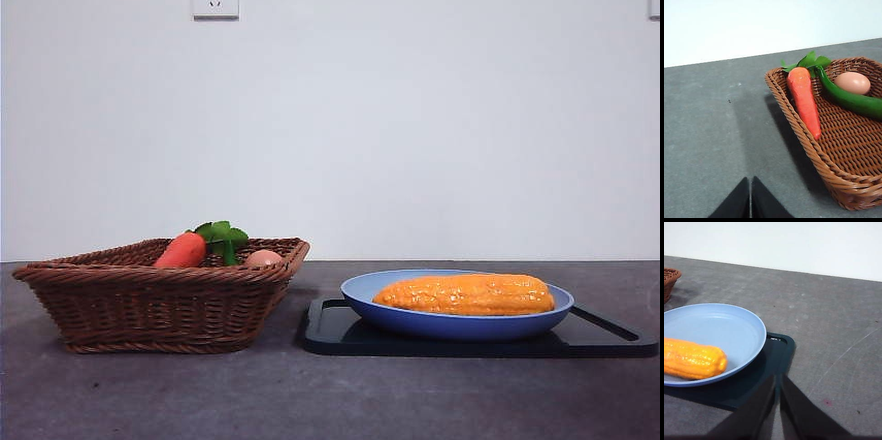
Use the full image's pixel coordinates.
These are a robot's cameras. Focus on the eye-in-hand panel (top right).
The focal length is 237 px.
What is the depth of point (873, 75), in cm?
40.9
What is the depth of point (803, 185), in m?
0.279
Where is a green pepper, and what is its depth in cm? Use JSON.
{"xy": [862, 103], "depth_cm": 35.3}
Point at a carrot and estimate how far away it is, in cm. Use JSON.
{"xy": [806, 102], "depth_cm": 34.9}
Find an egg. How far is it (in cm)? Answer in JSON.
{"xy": [852, 82], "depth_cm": 39.4}
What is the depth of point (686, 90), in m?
0.555
